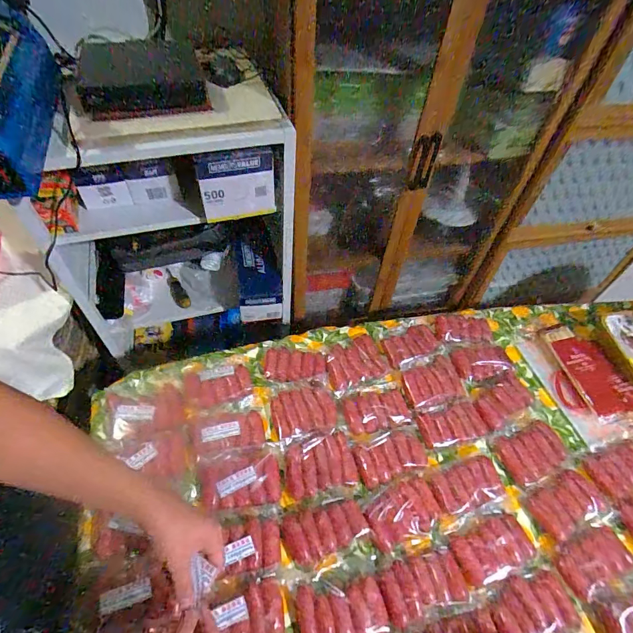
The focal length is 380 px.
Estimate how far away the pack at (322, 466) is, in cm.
69.9
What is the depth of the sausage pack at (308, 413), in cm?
75.9
